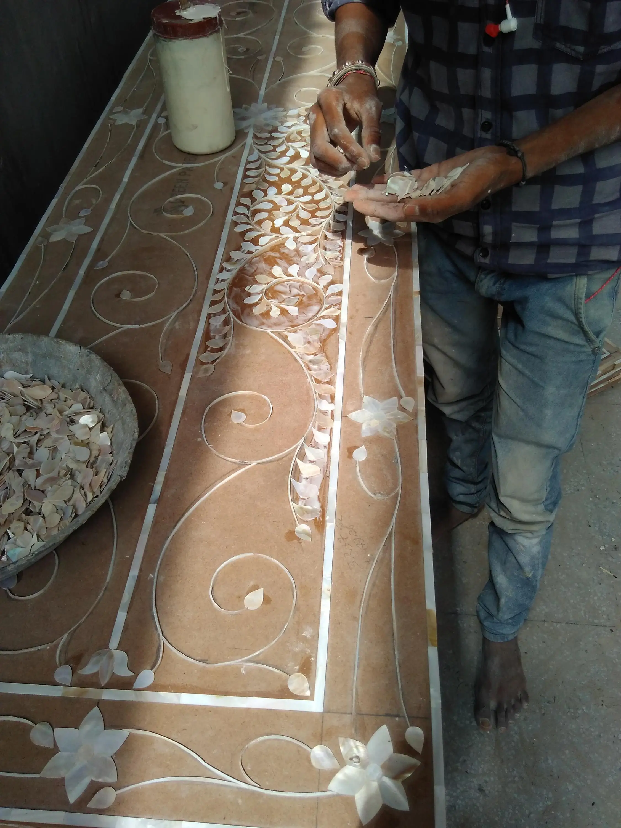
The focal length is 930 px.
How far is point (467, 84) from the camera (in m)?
1.081
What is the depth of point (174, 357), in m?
1.231
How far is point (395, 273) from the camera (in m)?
1.334
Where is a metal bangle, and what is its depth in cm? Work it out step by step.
Pixel: (351, 69)
Edges: (330, 75), (374, 69)
Size in pixels = √((374 − 330)² + (75 − 69)²) = 44 px
True size ≈ 6.0 cm
Depth = focal length × true size / size in pixels = 930 × 6.0 / 44 = 126.8 cm
